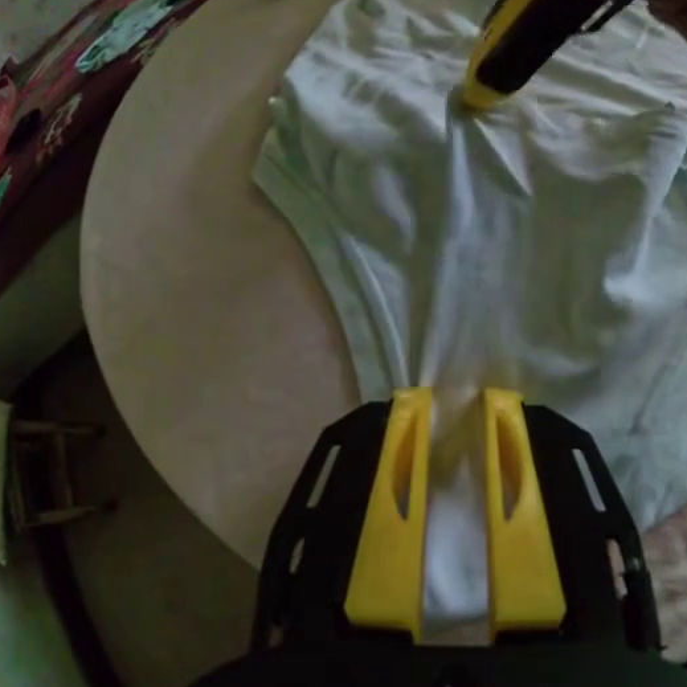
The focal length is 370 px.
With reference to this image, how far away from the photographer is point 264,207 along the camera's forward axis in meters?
0.231

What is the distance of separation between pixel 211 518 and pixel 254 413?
6.5 cm

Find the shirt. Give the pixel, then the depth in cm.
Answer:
(559, 256), 15.9 cm

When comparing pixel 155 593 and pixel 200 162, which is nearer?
pixel 200 162

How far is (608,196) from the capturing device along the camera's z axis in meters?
0.153

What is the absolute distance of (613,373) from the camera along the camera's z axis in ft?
0.443

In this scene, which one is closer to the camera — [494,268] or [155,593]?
[494,268]

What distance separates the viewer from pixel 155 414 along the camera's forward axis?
22.1 cm

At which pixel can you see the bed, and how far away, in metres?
(188, 281), 0.236 metres

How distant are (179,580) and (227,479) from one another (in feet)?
3.772

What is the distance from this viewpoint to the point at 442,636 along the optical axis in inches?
5.18

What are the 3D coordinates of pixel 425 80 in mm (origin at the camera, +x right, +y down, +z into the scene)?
(42, -179, 217)

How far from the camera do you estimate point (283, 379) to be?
0.644 ft

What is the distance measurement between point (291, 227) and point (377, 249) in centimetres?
5.8

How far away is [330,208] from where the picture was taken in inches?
8.24

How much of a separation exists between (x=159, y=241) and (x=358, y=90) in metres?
0.165

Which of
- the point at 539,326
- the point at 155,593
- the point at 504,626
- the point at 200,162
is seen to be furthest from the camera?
the point at 155,593

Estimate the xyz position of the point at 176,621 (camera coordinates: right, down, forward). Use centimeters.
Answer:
(-62.7, 86.1, 99.2)

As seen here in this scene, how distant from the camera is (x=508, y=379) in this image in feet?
0.500

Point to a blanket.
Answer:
(57, 122)
